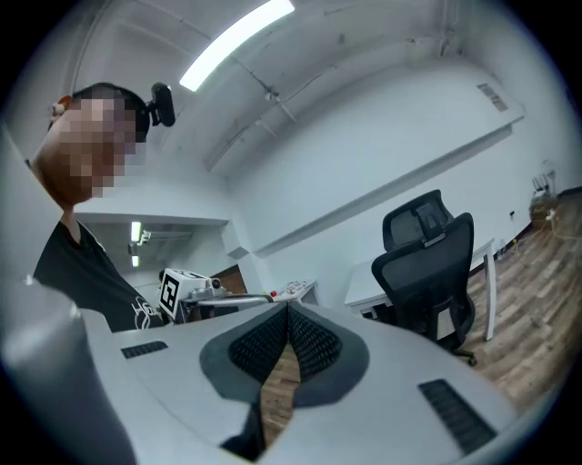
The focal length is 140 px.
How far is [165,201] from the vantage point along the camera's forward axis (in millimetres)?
1336

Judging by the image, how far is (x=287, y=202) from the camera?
184.3 cm

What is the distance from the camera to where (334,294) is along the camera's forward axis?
1695 mm

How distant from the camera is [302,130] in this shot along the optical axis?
5.565 ft

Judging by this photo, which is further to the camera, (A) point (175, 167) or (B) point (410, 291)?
(A) point (175, 167)

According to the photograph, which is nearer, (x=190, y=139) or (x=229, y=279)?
(x=190, y=139)

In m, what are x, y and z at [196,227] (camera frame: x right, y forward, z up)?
(-2.323, 2.985, 0.123)

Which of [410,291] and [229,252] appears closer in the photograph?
[410,291]

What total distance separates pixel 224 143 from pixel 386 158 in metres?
2.337

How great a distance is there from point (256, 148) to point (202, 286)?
8.037ft

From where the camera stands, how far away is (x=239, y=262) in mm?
2277

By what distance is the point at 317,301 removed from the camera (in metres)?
1.795

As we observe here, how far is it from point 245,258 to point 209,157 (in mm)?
1900

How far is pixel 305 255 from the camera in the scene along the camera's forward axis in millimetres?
1863

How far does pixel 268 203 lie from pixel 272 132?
3.665 ft

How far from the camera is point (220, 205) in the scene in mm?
2103

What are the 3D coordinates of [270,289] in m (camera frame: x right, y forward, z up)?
(-0.340, 2.119, -0.923)
